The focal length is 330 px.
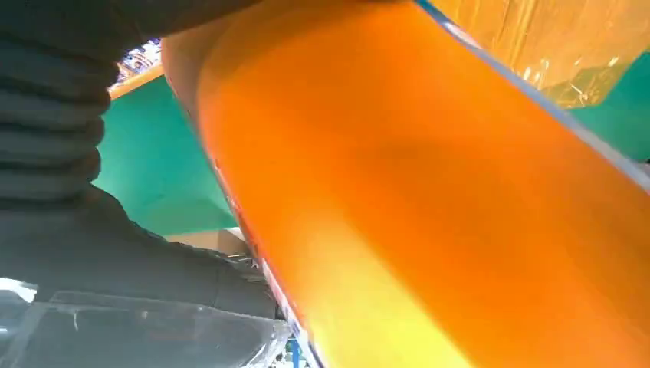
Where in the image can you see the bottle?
(429, 192)

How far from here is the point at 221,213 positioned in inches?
27.84

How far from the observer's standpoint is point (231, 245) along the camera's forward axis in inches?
31.28
